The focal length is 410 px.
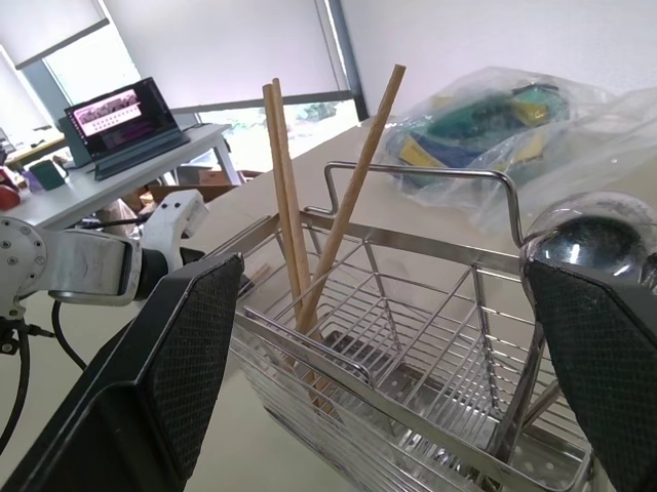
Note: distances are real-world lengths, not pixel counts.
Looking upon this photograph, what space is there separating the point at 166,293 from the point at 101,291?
0.910 ft

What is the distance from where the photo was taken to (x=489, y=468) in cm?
12.1

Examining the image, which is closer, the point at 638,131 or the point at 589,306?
the point at 589,306

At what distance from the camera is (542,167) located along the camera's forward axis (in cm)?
44.5

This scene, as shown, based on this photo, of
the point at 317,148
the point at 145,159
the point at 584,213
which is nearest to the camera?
the point at 584,213

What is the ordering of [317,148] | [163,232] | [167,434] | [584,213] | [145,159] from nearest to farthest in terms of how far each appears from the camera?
1. [167,434]
2. [584,213]
3. [163,232]
4. [317,148]
5. [145,159]

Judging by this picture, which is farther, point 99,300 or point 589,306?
point 99,300

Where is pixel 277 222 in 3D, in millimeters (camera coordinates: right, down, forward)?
(-29, -15, 262)

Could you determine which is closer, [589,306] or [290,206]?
[589,306]

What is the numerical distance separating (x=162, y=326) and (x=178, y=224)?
1.065 ft

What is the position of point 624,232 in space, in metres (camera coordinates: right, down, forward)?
(0.099, -0.005, 0.132)

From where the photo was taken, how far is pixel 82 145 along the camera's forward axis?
1.339 metres

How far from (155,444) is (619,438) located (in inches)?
3.01

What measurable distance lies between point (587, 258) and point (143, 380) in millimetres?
143

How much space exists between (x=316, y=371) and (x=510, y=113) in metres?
0.495

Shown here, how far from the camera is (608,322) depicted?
71 millimetres

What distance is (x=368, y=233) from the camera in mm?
219

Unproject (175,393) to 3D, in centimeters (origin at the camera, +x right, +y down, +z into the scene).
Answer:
(-2.4, 2.3, 6.4)

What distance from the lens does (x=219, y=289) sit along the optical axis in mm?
86

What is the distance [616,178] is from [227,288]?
46.1 centimetres

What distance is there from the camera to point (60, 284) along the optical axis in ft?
0.962

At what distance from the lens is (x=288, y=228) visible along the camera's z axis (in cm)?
25.8

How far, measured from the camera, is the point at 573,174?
422 millimetres
